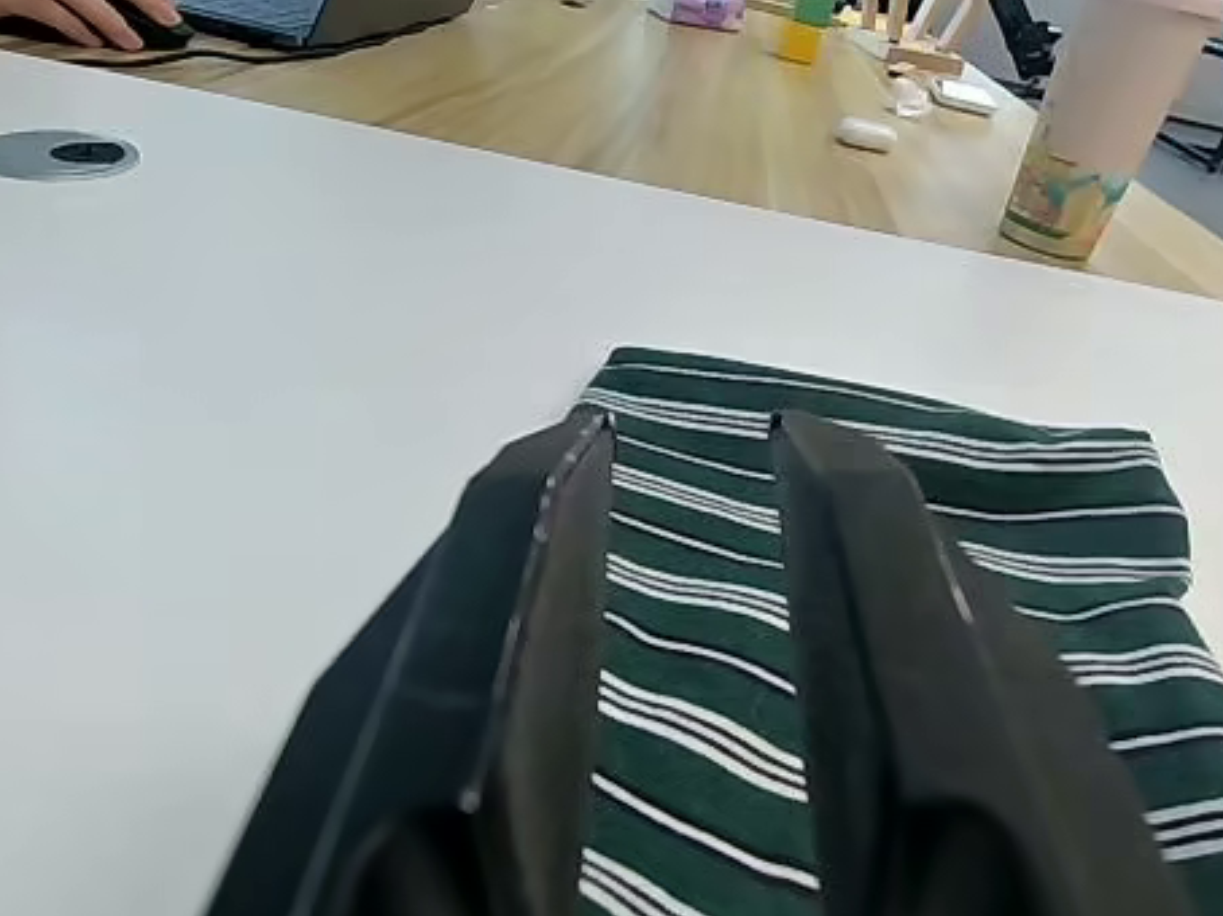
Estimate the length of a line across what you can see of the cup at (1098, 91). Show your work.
Real size: about 6.9 cm
Opposite edges: (1051, 76), (1168, 115)
Size in the image = sqrt((1168 - 1051)^2 + (115 - 76)^2) = 123 px
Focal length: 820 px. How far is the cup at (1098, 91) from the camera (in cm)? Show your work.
Distance from the camera = focal length * real size / size in the image = 820 * 6.9 / 123 = 46.0 cm
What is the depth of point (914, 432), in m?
0.277
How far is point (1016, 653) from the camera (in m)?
0.063
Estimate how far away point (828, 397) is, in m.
0.287
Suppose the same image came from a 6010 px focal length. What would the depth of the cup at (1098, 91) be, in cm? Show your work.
Distance from the camera = focal length * real size / size in the image = 6010 * 6.9 / 123 = 337.1 cm
